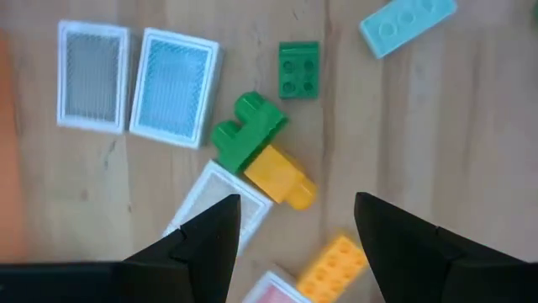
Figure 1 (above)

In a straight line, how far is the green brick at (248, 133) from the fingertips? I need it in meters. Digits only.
0.116
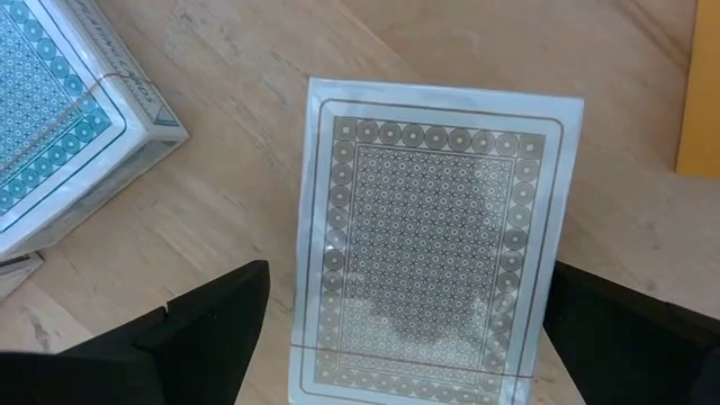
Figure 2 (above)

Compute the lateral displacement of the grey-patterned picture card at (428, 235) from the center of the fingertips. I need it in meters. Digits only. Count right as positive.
0.006
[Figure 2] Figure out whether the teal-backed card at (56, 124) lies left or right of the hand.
left
